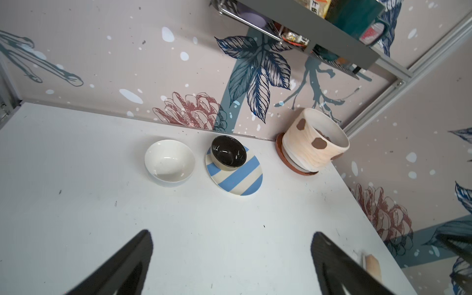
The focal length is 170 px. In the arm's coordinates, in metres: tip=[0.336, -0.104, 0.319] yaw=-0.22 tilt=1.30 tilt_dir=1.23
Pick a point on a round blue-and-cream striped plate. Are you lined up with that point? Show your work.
Round blue-and-cream striped plate: pixel (241, 181)
Spot straight below the gripper: below the image
Offset right in the image ≈ 0.157 m
Offset up in the image ≈ 0.267 m
Image right, in the arm's axes = (cos(yaw), sin(yaw)) = (cos(-0.22), sin(-0.22)) = (0.976, -0.218)
Image up, in the arm's axes = (-sin(yaw), cos(yaw)) = (0.218, 0.976)
Move = offset right × image right + offset up × image up = 0.157 × (0.976, -0.218) + 0.267 × (0.218, 0.976) = (0.211, 0.226) m
New position = tip + move = (0.336, -0.104) + (0.211, 0.226) = (0.547, 0.122) m
Length of the move = √(0.211² + 0.226²) = 0.309 m
Lined up (within 0.02 m)? 0.309 ≥ 0.02, so no
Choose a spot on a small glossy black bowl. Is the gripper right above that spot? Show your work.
Small glossy black bowl: pixel (228, 151)
Spot straight below the gripper: below the image
Offset right in the image ≈ 0.097 m
Offset up in the image ≈ 0.339 m
Image right, in the arm's axes = (cos(yaw), sin(yaw)) = (cos(-0.22), sin(-0.22)) = (0.976, -0.218)
Image up, in the arm's axes = (-sin(yaw), cos(yaw)) = (0.218, 0.976)
Move = offset right × image right + offset up × image up = 0.097 × (0.976, -0.218) + 0.339 × (0.218, 0.976) = (0.169, 0.310) m
New position = tip + move = (0.336, -0.104) + (0.169, 0.310) = (0.505, 0.206) m
Length of the move = √(0.169² + 0.310²) = 0.353 m
Lined up (within 0.02 m)? 0.353 ≥ 0.02, so no
